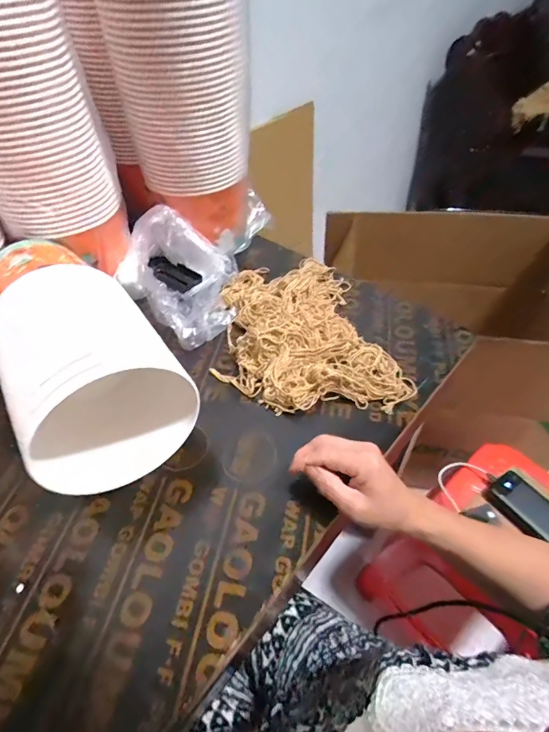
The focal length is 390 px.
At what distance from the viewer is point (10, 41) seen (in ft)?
1.439

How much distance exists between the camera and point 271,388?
496 millimetres

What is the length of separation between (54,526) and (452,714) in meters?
0.380

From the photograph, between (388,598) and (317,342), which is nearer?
(317,342)

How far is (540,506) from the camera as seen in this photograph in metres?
0.715

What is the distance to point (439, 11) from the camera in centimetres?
54.2

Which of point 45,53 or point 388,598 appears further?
point 388,598

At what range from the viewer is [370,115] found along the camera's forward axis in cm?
109.6

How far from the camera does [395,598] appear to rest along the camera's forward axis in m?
1.000

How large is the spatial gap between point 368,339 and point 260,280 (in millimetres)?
212

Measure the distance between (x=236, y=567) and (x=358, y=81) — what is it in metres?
1.159

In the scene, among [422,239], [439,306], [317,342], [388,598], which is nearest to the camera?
[317,342]

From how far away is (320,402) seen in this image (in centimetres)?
49.7

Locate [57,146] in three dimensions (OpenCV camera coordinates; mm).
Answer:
(-291, -294, 517)

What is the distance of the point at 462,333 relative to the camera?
0.556 m

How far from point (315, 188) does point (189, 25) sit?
123.1 centimetres

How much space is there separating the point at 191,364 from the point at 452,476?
0.564m

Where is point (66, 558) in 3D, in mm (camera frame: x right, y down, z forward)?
(-206, 190, 381)

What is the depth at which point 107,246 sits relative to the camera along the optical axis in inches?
23.34

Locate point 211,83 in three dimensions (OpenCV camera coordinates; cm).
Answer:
(-8.5, -38.1, 51.9)

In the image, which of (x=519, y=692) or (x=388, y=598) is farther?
(x=388, y=598)

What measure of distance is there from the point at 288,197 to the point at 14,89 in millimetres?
1392

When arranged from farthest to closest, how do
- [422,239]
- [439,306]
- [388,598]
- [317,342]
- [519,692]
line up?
[439,306], [422,239], [388,598], [317,342], [519,692]
